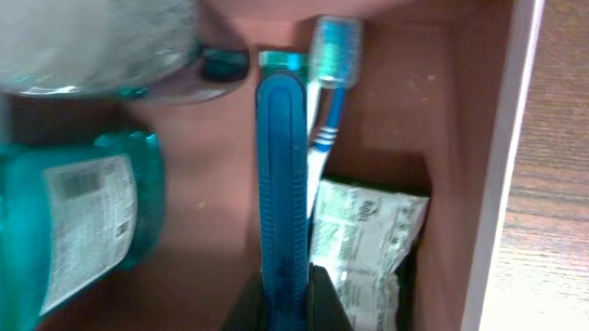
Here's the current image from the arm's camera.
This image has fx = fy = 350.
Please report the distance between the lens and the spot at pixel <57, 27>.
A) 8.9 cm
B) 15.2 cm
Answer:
A)
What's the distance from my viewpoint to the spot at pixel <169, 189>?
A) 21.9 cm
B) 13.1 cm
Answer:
A)
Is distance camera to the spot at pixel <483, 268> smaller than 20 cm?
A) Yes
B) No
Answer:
A)
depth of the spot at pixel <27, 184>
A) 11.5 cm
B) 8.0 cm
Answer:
A)
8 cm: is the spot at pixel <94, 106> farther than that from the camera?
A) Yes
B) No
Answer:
A)
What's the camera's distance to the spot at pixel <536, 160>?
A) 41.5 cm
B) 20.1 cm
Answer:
B)
